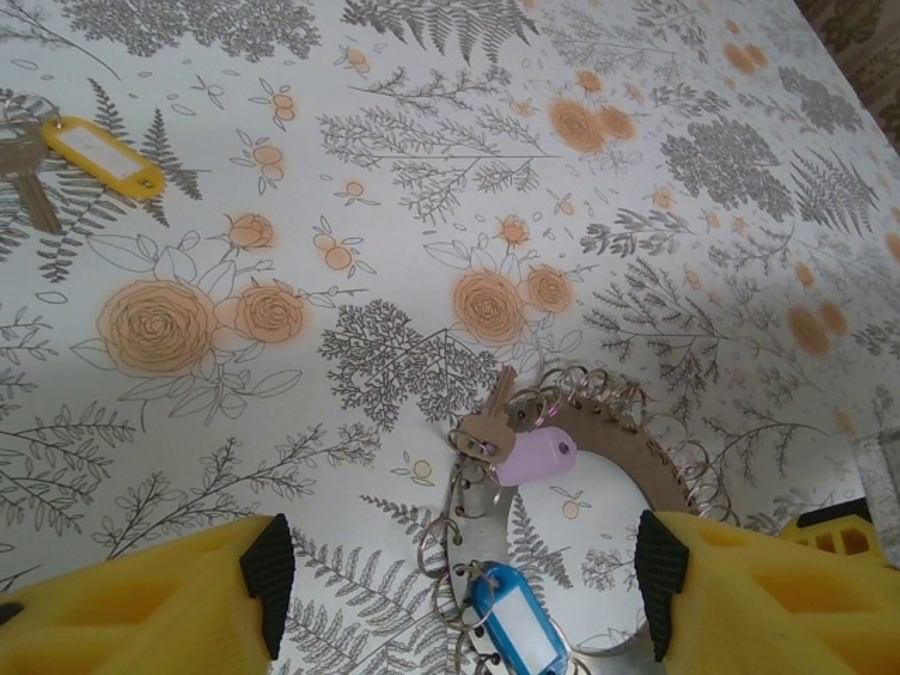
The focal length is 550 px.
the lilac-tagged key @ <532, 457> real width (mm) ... 21
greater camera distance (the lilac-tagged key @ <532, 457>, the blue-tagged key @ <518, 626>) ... lilac-tagged key
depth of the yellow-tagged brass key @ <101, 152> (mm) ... 221
